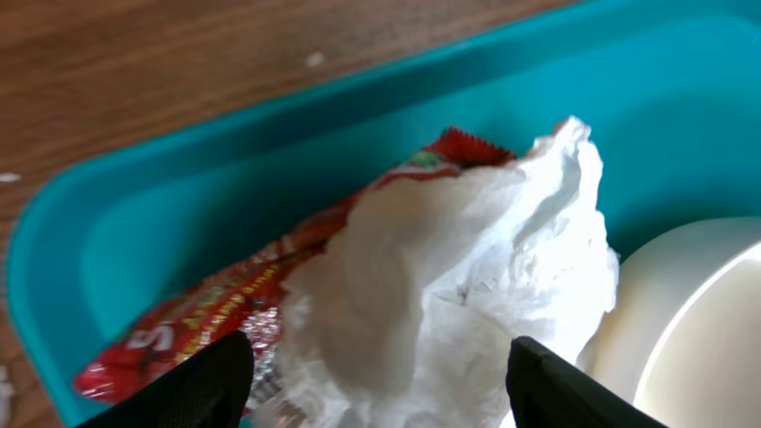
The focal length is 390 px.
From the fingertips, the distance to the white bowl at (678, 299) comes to 0.09 metres.
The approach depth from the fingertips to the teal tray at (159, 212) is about 0.06 metres.
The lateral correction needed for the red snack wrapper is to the left.
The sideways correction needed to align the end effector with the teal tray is 0.08 metres to the left.
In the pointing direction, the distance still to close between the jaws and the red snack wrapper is 0.02 metres.
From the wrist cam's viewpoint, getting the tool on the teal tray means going up.
